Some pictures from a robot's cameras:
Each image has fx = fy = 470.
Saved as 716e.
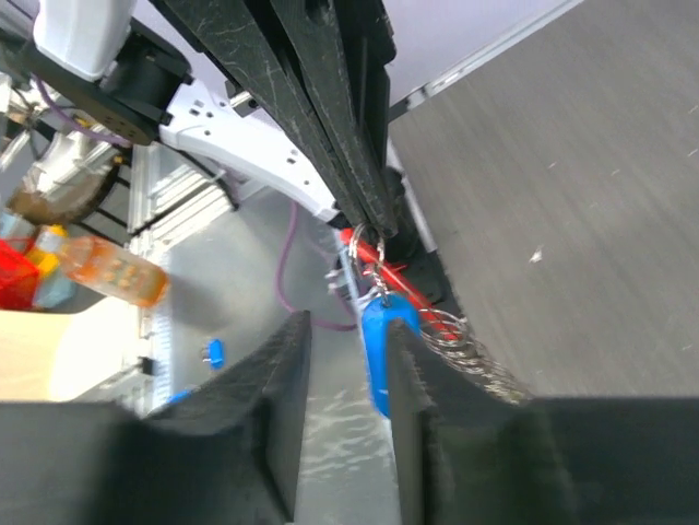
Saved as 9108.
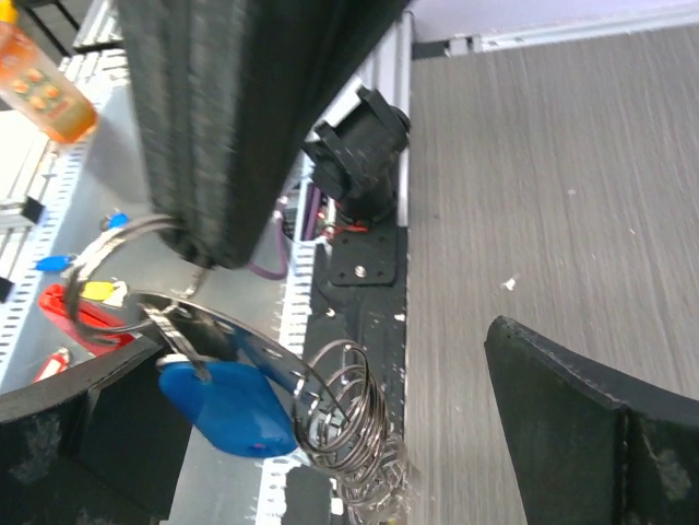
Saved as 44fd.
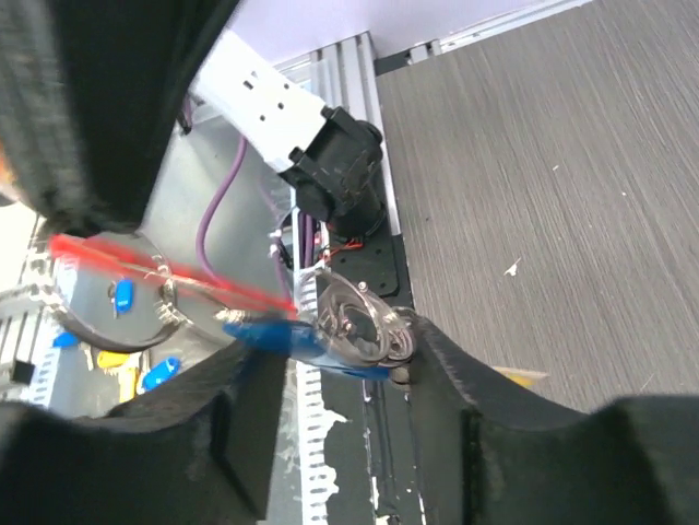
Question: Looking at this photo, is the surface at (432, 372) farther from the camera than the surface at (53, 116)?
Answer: yes

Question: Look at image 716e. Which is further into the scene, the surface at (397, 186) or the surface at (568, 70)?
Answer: The farther one is the surface at (568, 70).

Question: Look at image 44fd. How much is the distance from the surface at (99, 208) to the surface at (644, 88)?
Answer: Best guess: 0.565 meters.

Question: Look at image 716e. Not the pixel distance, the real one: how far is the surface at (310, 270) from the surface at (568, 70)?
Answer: 0.437 meters or so.

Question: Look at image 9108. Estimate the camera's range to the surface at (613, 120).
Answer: Looks like 0.506 meters.

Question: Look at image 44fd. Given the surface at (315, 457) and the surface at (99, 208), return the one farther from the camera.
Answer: The surface at (315, 457), I'd say.

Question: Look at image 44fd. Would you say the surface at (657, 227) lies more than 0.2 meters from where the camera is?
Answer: yes

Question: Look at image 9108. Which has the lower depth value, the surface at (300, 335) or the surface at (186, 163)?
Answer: Closer: the surface at (186, 163)

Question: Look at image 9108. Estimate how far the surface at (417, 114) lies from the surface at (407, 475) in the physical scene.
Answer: Somewhere around 0.404 meters.

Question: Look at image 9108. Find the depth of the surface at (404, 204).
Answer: The depth is 0.521 meters.

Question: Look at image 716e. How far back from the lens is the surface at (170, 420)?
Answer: Its depth is about 0.067 meters.

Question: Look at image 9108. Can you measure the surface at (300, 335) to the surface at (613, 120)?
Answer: Somewhere around 0.408 meters.

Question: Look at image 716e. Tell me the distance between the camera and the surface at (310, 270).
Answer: 0.691 meters, roughly.

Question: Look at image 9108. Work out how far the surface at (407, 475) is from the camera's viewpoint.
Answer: About 0.399 meters.

